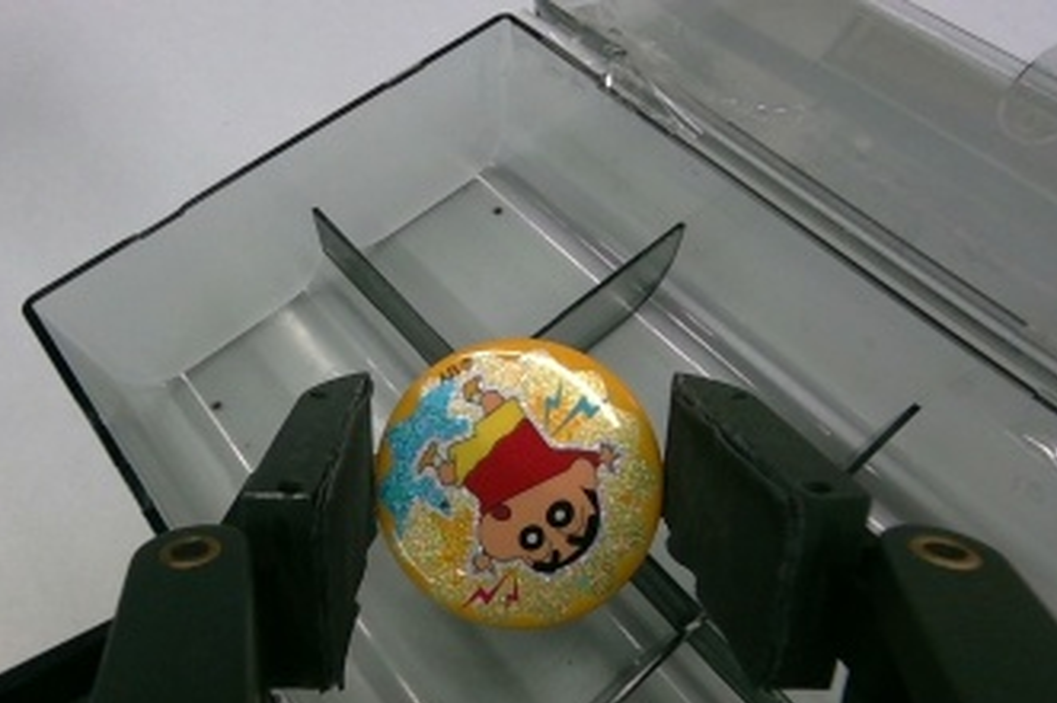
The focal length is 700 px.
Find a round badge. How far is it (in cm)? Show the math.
Pixel: (518, 464)
Opposite edges: (518, 340), (518, 624)
Apparent size = 624 - 340 = 284 px
Actual size ≈ 3.8 cm
Depth = focal length * actual size / apparent size = 700 * 3.8 / 284 = 9.4 cm
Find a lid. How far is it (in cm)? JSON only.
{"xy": [937, 151], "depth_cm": 18.3}
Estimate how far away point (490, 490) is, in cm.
8.9
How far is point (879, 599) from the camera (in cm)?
6.3
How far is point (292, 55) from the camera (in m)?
0.223
